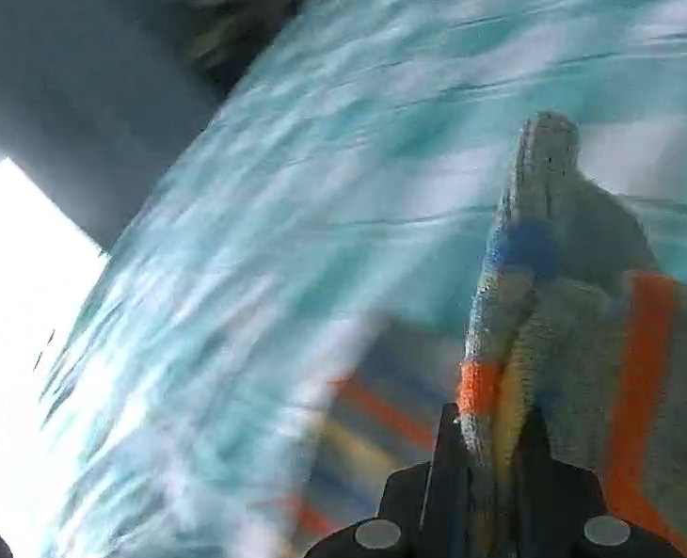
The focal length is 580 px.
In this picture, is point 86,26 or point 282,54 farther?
point 86,26

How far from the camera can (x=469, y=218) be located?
1.262ft

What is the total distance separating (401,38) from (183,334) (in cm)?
48.4

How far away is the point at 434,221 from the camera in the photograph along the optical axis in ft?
1.357

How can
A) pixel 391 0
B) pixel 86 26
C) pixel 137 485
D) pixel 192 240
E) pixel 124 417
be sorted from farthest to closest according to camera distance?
pixel 86 26 → pixel 391 0 → pixel 192 240 → pixel 124 417 → pixel 137 485

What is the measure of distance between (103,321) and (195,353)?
1.479 feet

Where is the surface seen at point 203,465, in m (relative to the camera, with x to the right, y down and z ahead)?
(-0.117, 0.146, 0.439)

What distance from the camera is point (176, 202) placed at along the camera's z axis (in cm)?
106.9

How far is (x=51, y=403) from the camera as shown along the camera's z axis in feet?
2.967

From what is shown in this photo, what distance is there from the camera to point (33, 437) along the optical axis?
897mm

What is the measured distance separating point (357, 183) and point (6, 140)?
6.127ft

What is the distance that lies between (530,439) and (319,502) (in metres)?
0.247

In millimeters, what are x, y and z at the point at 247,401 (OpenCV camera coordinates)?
(-78, 94, 443)

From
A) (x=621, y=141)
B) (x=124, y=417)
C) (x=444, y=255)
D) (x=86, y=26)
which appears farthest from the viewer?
(x=86, y=26)

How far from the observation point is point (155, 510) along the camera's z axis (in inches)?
17.82

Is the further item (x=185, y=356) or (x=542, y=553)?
(x=185, y=356)

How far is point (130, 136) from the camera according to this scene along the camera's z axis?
2019mm

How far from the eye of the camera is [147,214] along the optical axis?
1.207 m

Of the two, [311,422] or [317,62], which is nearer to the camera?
[311,422]

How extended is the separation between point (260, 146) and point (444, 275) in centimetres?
59.1

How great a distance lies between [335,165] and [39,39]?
1.781 metres

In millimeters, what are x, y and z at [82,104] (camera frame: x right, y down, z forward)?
(-991, -612, 1913)

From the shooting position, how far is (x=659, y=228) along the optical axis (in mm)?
264
